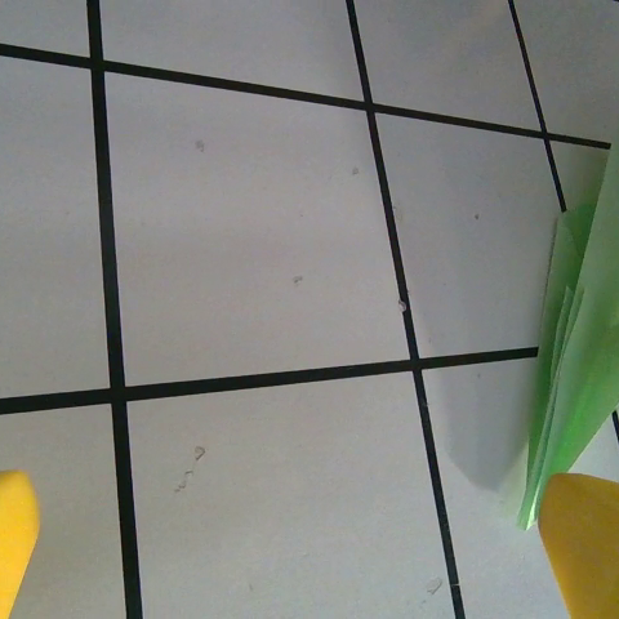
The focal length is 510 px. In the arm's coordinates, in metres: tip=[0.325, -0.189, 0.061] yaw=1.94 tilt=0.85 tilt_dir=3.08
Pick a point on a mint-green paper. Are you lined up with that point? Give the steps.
Mint-green paper: pixel (613, 306)
Going straight down, the gripper lands at: (204, 486)
Error right in the image ≈ 0.178 m
Error up in the image ≈ 0.073 m
Image right, in the arm's axes = (cos(yaw), sin(yaw)) = (cos(1.94), sin(1.94)) = (-0.361, 0.933)
Image up, in the arm's axes = (-sin(yaw), cos(yaw)) = (-0.933, -0.361)
Move = error right * image right + error up * image up = 0.178 * (-0.361, 0.933) + 0.073 * (-0.933, -0.361) = (-0.132, 0.140) m
New position = tip + move = (0.325, -0.189) + (-0.132, 0.140) = (0.193, -0.049) m
Distance to move = sqrt((-0.132)^2 + 0.140^2) = 0.192 m
Lined up (within 0.02 m)? 0.192 >= 0.02, so no
